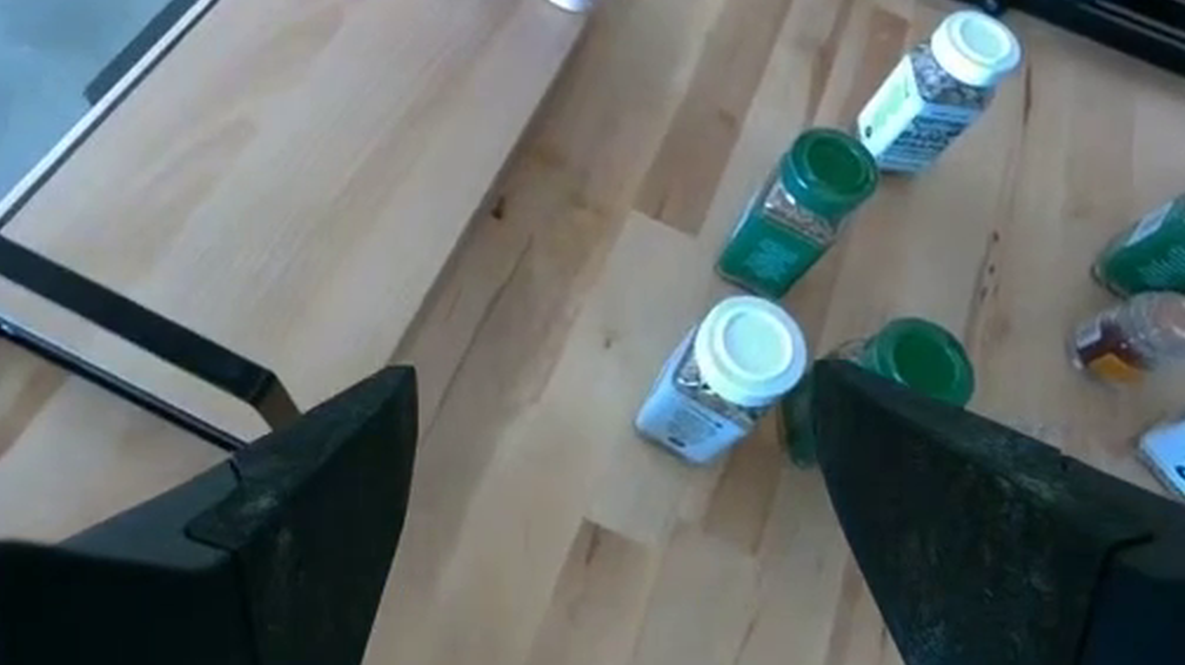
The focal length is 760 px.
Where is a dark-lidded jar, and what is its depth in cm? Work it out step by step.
Position in the image: (821, 184)
Edge pixels: (764, 188), (831, 240)
Apparent size = sqrt((831 - 764)^2 + (240 - 188)^2) = 85 px
Actual size ≈ 4.2 cm
Distance from the camera = focal length * actual size / apparent size = 760 * 4.2 / 85 = 37.6 cm
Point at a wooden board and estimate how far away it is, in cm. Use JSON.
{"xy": [266, 198], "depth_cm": 38.8}
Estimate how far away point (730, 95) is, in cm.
52.2
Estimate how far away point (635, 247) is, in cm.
45.6
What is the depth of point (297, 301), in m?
0.364
